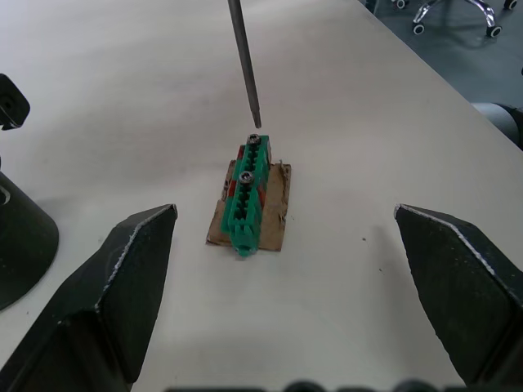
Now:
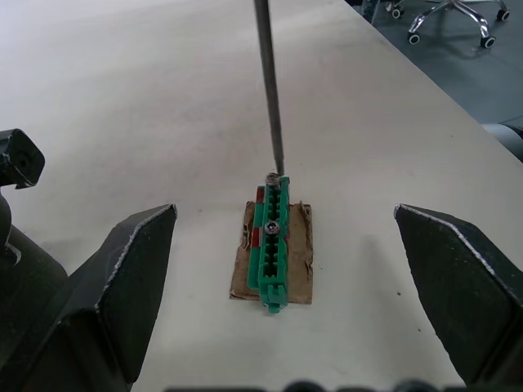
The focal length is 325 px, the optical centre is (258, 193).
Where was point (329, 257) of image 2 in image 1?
[302, 210]
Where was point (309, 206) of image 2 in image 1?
[289, 165]
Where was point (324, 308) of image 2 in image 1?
[294, 253]
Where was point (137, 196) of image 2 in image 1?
[125, 157]
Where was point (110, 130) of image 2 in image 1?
[103, 99]
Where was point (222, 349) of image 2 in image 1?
[197, 288]
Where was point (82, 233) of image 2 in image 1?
[72, 190]
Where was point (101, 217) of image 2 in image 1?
[91, 176]
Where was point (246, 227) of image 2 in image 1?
[227, 182]
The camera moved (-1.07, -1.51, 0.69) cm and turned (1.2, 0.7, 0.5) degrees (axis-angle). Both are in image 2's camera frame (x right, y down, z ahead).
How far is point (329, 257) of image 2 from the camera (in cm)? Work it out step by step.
Match in image 1: (302, 210)
Lens distortion: small
Without the rotation = (302, 210) rotated by (-1.2, -0.7, -0.5) degrees = (298, 216)
Shift in y = 216 - 257 = -41 px
Pixels from centre = 216 - 193 = 23 px
Depth = (focal length * move down - pixels from centre * move ahead) / shift = (325 * (-1.51) - 23 * 0.69) / (-41) = (-490.75 - 15.87) / (-41) = -506.62 / (-41) = 12.4 cm
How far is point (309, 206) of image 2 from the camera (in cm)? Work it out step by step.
Match in image 1: (289, 165)
Lens distortion: small
Without the rotation = (289, 165) rotated by (-1.2, -0.7, -0.5) degrees = (285, 172)
Shift in y = 172 - 206 = -34 px
Pixels from centre = 172 - 193 = -21 px
Depth = (focal length * move down - pixels from centre * move ahead) / shift = (325 * (-1.51) - (-21) * 0.69) / (-34) = (-490.75 - (-14.49)) / (-34) = -476.26 / (-34) = 14.0 cm
